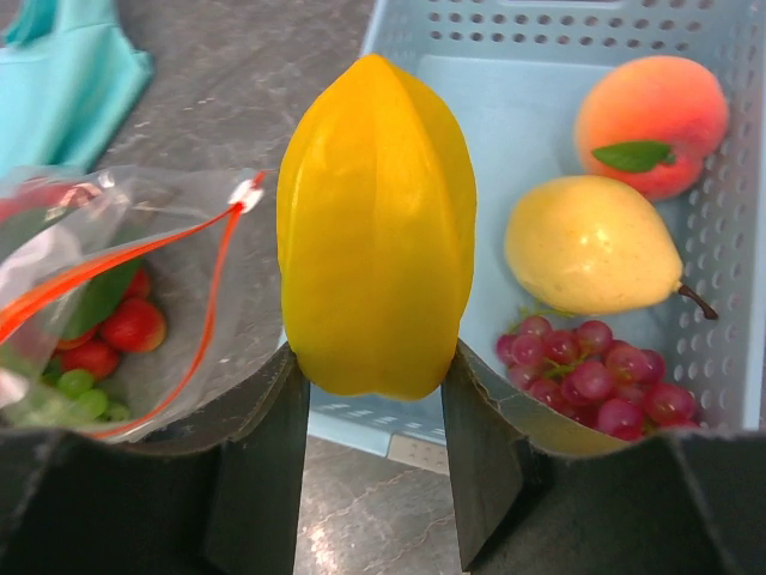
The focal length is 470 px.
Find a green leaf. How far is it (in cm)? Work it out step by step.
Pixel: (637, 156)
Edge pixels: (594, 156), (673, 156)
Size in the image = 673 - 594 = 79 px
Actual size ~ 4.1 cm
Distance from the camera = focal length * actual size / size in the image = 470 * 4.1 / 79 = 24.4 cm
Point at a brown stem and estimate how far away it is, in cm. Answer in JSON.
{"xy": [685, 290], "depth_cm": 23.6}
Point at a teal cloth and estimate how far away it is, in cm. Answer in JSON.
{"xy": [73, 74], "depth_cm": 38.2}
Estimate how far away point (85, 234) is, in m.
0.259
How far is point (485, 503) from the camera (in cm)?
8.7
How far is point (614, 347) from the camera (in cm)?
24.2
